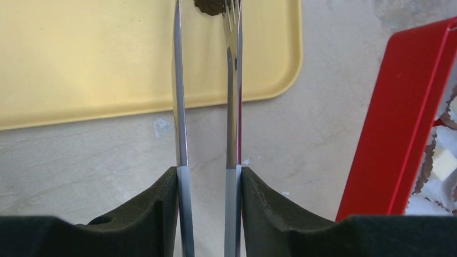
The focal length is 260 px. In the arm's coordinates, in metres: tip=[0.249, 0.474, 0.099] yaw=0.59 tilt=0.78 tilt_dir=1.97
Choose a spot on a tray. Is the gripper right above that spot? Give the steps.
Tray: pixel (65, 61)
Where the gripper would land: (193, 149)
Gap right in the picture ≈ -0.100 m
Gap up in the picture ≈ 0.073 m
Picture right, in the arm's axes = (cos(yaw), sin(yaw)) = (cos(0.59), sin(0.59)) = (0.831, 0.556)
Picture up, in the arm's axes = (-sin(yaw), cos(yaw)) = (-0.556, 0.831)
Move = gap right × picture right + gap up × picture up = -0.100 × (0.831, 0.556) + 0.073 × (-0.556, 0.831) = (-0.124, 0.005) m
Goal = tip + move = (0.249, 0.474) + (-0.124, 0.005) = (0.125, 0.479) m
Distance to move = √((-0.124)² + 0.005²) = 0.124 m
Lined up (within 0.02 m)? 0.124 ≥ 0.02, so no
